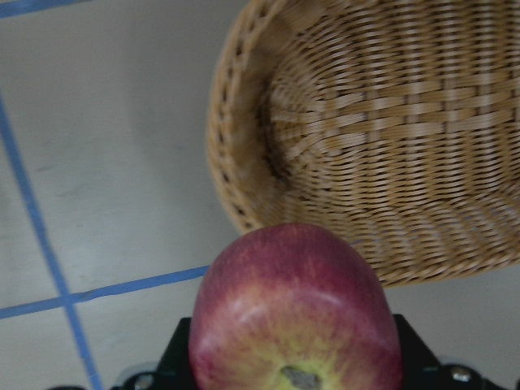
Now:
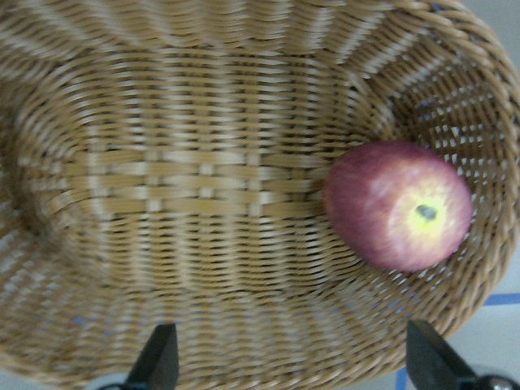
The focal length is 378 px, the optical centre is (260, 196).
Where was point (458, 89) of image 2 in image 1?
out of view
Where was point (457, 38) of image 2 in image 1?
out of view
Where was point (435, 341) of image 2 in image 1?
on the gripper
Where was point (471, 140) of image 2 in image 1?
out of view
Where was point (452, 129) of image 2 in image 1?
out of view
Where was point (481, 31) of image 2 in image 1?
out of view
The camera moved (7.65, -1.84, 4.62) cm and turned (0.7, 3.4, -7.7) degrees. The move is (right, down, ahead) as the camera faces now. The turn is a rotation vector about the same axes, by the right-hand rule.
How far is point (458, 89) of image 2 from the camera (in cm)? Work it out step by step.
Match in image 1: out of view, so can't triangulate
Estimated depth ≈ 21.9 cm
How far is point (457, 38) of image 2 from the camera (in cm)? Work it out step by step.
Match in image 1: out of view, so can't triangulate
Estimated depth ≈ 18.9 cm
